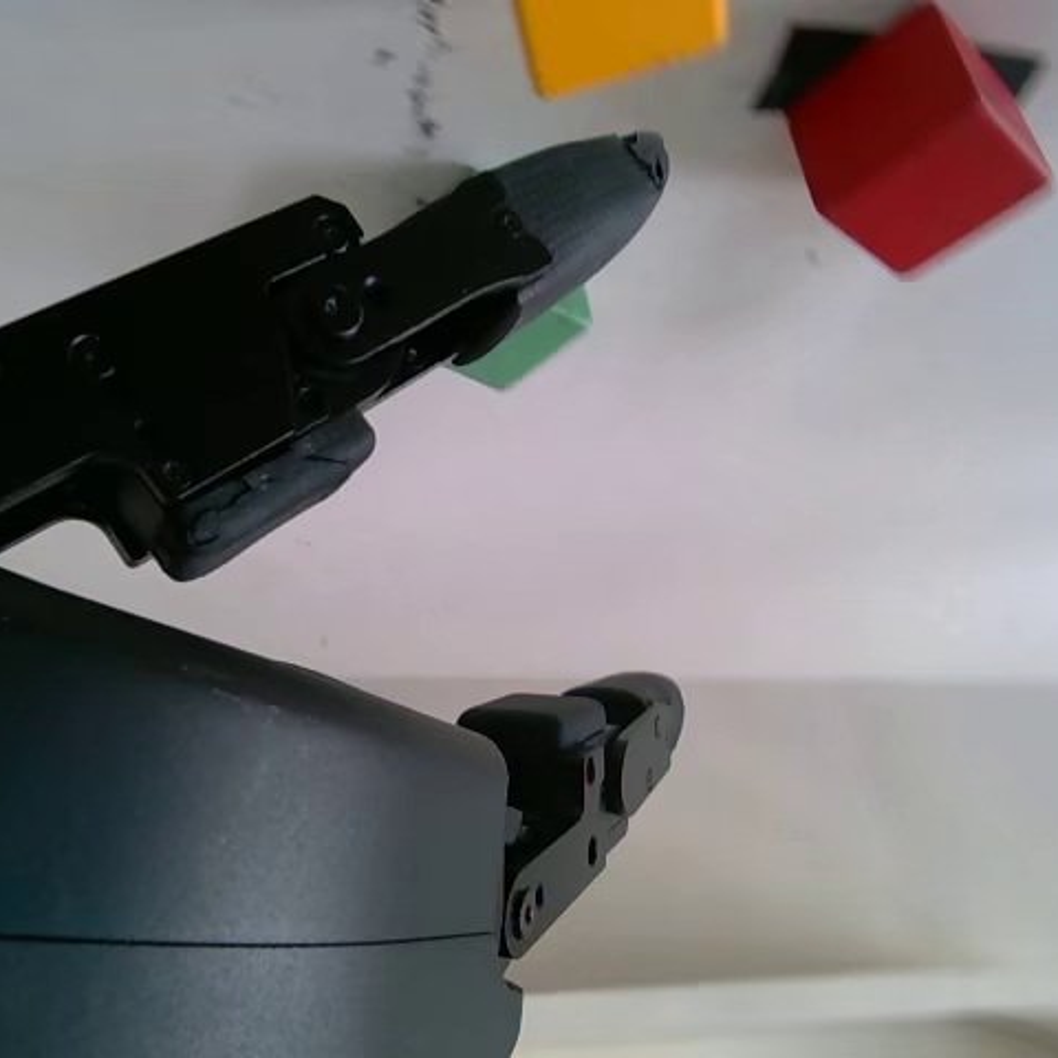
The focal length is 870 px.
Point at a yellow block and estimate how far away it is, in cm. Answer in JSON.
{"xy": [613, 34], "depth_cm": 20.1}
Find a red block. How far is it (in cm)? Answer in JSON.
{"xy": [922, 131], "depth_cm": 23.2}
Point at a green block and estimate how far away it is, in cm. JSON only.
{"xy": [521, 360], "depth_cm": 30.2}
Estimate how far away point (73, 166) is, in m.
0.281
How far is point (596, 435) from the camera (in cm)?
43.7
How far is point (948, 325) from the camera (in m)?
0.372
